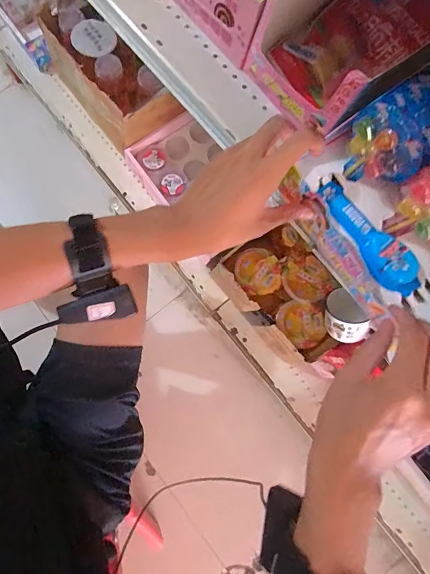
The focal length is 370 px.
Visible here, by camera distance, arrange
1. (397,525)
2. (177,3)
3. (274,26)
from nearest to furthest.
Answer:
(274,26), (177,3), (397,525)

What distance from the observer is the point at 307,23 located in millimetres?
447

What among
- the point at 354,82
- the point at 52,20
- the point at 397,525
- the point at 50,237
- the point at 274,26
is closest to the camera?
the point at 50,237

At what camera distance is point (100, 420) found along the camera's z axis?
519 millimetres

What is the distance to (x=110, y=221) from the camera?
32.2cm

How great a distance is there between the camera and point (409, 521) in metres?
0.84

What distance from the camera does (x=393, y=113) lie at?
0.32m

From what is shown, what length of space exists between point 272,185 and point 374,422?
0.20 metres

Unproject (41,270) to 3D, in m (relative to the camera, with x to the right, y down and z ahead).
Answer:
(-0.149, -0.015, 0.297)

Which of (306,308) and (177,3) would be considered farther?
(306,308)

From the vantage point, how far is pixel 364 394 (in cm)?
32.7

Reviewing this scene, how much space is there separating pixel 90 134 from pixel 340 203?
0.70m

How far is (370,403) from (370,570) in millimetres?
914

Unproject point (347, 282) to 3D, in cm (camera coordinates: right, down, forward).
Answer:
(12.8, -0.7, 40.1)

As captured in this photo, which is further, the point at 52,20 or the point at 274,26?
the point at 52,20

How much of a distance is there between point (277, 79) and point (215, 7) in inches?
4.37

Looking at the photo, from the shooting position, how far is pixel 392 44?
17.99 inches

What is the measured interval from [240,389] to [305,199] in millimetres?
694

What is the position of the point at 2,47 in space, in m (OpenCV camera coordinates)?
(-0.552, -0.621, 0.855)

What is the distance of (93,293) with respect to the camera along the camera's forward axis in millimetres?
328

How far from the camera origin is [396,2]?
44.2cm

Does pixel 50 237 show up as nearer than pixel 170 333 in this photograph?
Yes

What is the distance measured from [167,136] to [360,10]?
48.6 centimetres
